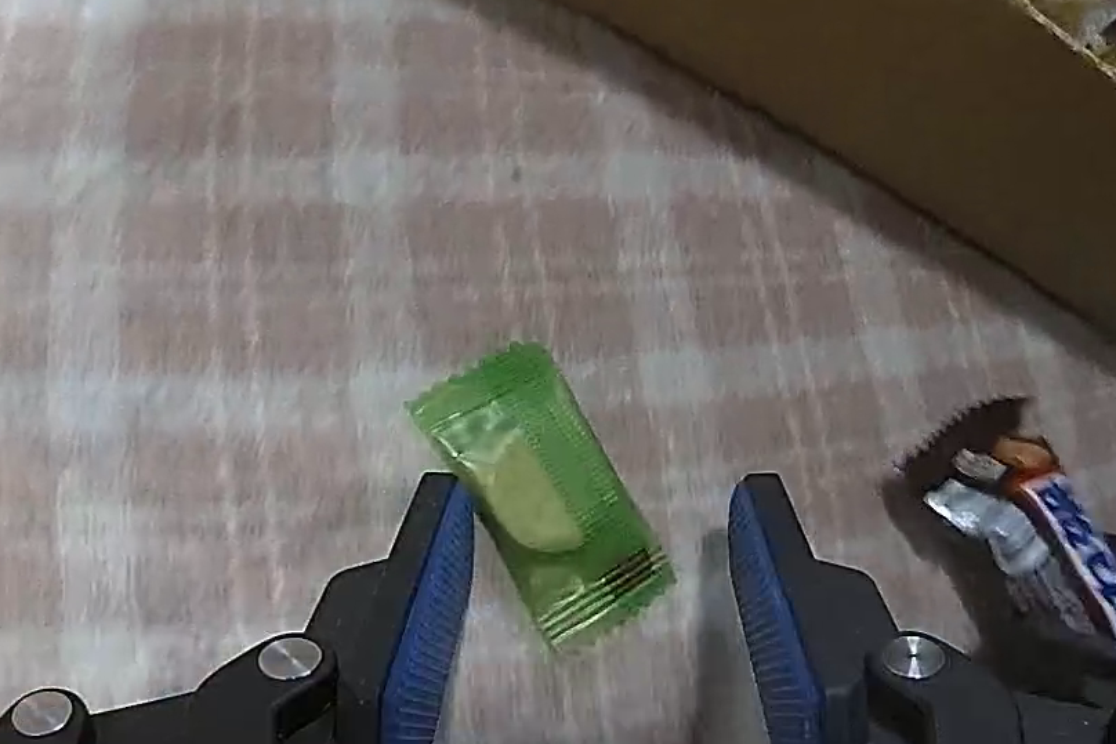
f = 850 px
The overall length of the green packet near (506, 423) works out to 1.8 inches.
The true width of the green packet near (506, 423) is 0.8 inches.
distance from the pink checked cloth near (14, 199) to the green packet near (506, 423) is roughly 3.5 inches
